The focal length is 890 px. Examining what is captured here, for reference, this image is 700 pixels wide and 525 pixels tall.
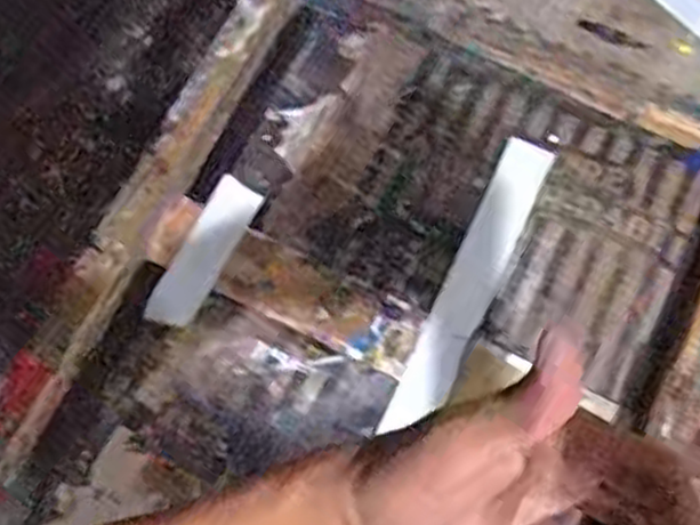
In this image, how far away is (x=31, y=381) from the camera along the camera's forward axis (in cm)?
62.9

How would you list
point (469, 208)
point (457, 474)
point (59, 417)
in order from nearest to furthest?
point (457, 474) → point (59, 417) → point (469, 208)

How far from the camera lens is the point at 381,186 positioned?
0.738 m

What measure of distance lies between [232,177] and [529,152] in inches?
9.71

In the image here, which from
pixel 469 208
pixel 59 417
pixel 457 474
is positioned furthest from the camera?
pixel 469 208

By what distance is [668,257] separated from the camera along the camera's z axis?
71.6 cm

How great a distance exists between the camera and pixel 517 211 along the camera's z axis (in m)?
0.725

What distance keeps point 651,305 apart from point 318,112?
0.316 meters

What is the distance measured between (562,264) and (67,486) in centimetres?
41.4

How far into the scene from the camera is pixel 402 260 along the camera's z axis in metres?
0.713

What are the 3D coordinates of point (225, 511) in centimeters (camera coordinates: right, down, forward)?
(-4.9, 9.8, 34.7)

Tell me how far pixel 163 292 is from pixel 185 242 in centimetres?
4.5

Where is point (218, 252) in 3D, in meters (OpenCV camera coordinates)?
(-0.104, -0.008, 0.707)

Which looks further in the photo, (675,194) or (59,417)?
(675,194)

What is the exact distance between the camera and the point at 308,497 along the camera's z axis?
0.345m

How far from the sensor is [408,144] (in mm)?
750

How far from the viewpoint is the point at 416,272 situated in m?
0.709

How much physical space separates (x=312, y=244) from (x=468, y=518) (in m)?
0.382

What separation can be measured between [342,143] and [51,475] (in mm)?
345

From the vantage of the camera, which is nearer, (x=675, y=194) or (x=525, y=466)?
(x=525, y=466)

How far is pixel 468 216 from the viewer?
28.65 inches

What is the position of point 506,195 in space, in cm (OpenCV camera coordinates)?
(12.9, -5.5, 72.9)
